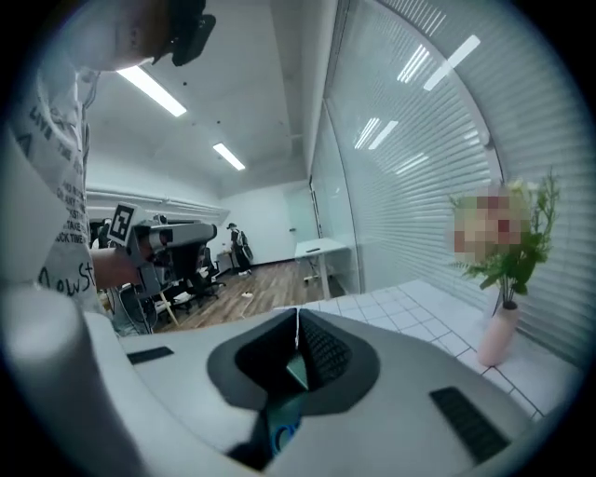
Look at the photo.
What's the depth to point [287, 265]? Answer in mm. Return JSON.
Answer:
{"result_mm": 4179}
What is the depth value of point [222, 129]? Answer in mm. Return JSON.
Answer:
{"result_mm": 2384}
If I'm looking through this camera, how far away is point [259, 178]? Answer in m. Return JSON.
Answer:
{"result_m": 4.409}
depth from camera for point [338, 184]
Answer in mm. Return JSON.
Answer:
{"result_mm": 1456}
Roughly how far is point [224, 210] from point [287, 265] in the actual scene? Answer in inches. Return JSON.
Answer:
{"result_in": 107.2}
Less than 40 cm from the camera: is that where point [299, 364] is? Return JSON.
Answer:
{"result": true}
